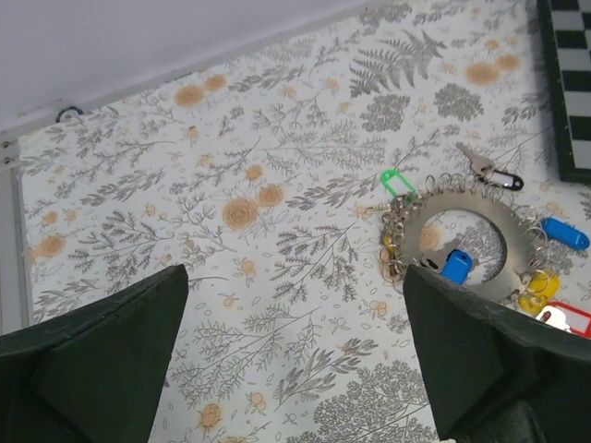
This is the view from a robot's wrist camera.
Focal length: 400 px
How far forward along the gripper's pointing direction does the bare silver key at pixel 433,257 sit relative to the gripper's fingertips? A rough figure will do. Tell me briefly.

It's 15 cm.

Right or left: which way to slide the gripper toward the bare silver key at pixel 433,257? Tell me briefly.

Right, no doubt.

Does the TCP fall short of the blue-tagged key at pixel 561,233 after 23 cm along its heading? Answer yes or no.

no

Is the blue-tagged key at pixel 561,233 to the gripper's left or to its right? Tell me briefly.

Right!

